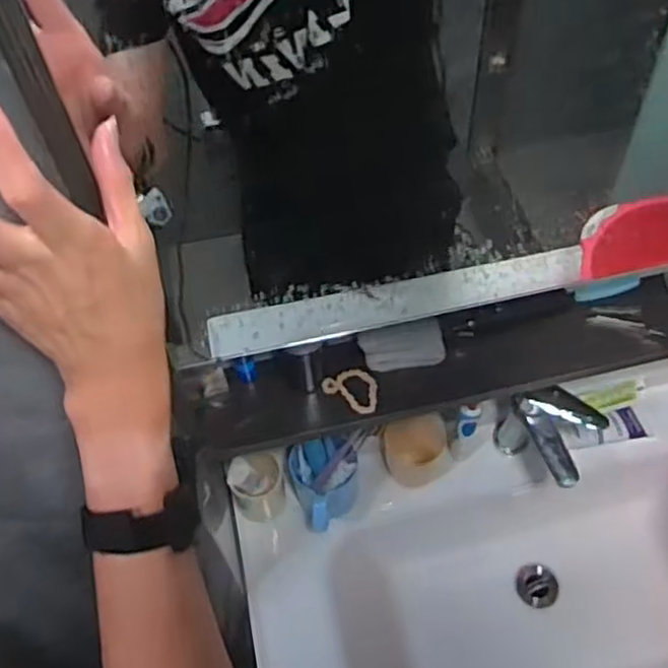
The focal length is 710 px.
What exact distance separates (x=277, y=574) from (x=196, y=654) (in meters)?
0.550

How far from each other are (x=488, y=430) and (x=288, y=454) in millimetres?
289

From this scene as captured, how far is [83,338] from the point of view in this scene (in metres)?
0.372

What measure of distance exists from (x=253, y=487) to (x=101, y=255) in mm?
601

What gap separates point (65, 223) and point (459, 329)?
0.515m

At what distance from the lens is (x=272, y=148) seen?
0.914 metres

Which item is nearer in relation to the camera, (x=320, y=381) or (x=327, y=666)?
(x=320, y=381)

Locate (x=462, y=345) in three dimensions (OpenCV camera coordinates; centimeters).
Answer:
(13.9, 1.3, 76.8)

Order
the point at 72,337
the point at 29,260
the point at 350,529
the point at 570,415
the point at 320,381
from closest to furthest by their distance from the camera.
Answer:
1. the point at 29,260
2. the point at 72,337
3. the point at 320,381
4. the point at 570,415
5. the point at 350,529

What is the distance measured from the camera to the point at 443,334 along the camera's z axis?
770mm

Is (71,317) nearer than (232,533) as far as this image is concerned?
Yes

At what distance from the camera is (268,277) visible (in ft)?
3.784

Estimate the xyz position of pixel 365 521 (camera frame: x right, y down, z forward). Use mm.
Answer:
(43, 255, 967)

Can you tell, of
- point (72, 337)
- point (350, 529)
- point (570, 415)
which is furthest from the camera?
point (350, 529)

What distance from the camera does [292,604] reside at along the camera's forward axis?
930 mm

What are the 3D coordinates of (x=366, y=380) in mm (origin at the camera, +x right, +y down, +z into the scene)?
(35, 49, 758)

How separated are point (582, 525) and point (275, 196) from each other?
0.632 meters

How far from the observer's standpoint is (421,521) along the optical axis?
99.6 centimetres

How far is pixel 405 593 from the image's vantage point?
3.240ft

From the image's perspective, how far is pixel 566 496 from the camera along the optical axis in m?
1.007

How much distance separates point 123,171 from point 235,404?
419mm

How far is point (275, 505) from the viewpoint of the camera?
3.070 ft

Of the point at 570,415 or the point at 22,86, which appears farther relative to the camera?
the point at 570,415
